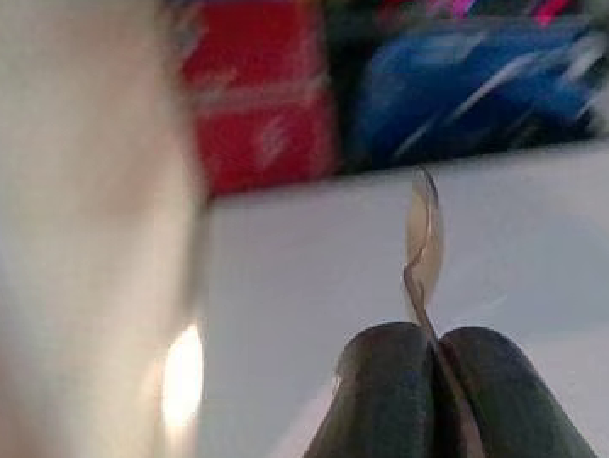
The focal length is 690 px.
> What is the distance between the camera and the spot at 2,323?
About 8.5 inches.
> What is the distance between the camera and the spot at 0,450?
About 8.8 inches.
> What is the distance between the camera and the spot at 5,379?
About 8.5 inches.
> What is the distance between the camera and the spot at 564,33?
About 33.8 inches.
